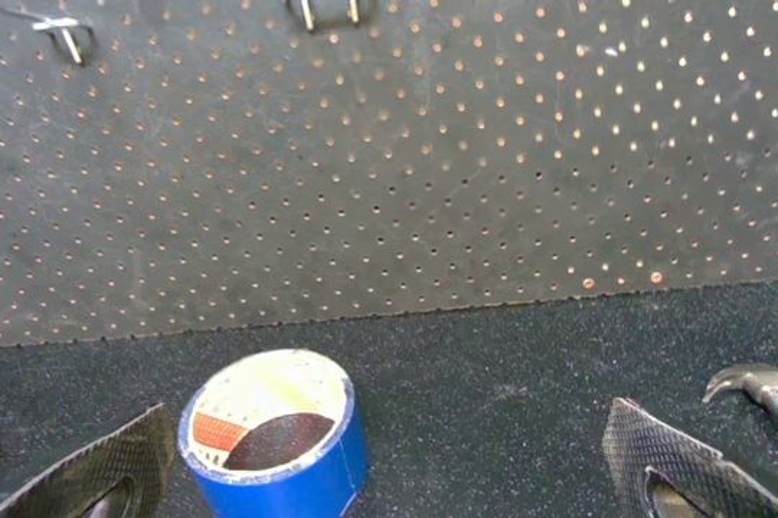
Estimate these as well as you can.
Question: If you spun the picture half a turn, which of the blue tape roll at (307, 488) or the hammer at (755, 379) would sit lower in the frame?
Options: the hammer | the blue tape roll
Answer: the hammer

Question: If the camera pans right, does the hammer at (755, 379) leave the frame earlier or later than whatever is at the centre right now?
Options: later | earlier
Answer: later

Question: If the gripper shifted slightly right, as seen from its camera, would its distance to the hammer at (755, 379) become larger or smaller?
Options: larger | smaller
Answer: smaller

